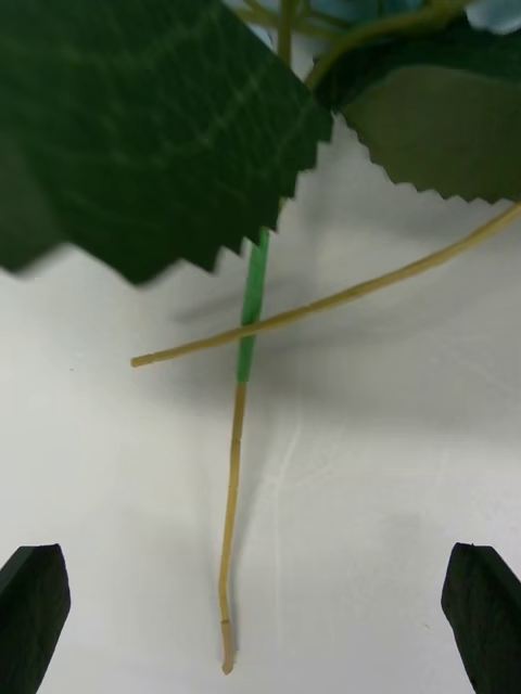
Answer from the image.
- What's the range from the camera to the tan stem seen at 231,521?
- Roughly 17.1 cm
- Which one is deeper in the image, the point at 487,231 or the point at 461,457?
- The point at 461,457
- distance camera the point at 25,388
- Roughly 16.5 cm
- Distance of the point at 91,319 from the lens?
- Roughly 15.2 cm
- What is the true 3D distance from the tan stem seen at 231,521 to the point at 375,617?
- Roughly 7.4 cm
